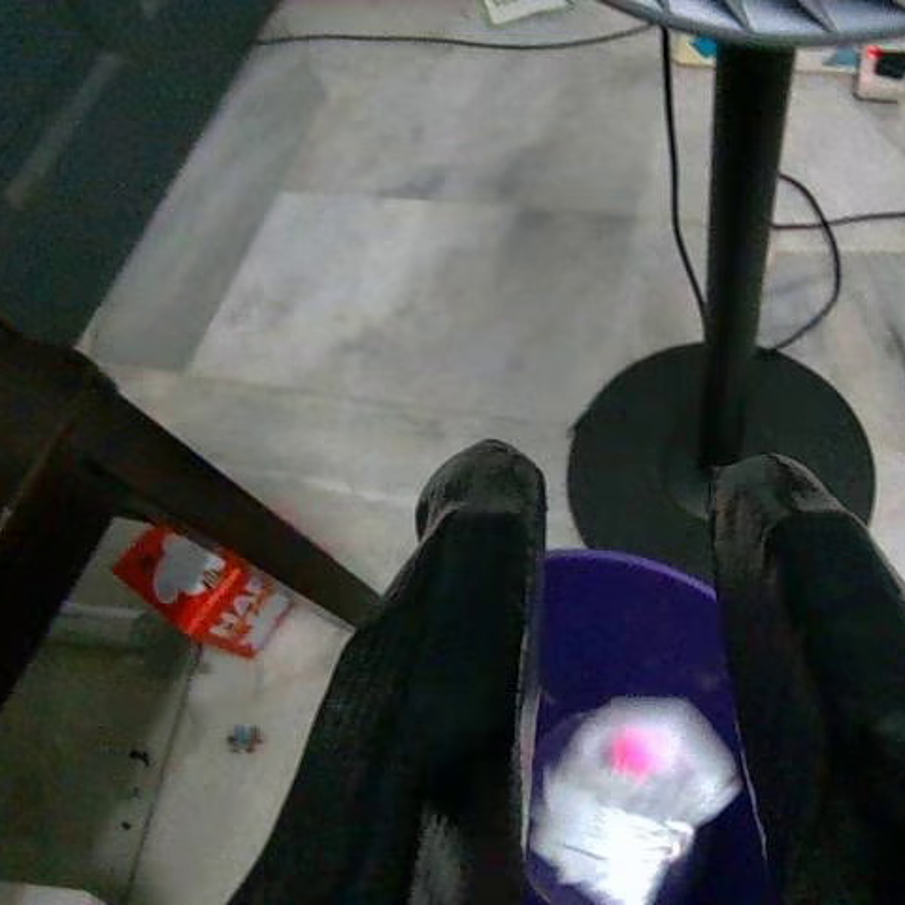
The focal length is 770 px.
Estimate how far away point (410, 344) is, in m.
0.88
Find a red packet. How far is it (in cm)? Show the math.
Location: (208, 592)
Endpoints: (134, 543), (270, 634)
Apparent size = √((270 − 134)² + (634 − 543)²) = 164 px
Real size ≈ 14.6 cm
Distance from the camera = focal length × real size ÷ apparent size = 770 × 14.6 ÷ 164 = 68.5 cm
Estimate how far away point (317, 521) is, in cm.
79.8
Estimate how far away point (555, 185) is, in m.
0.94
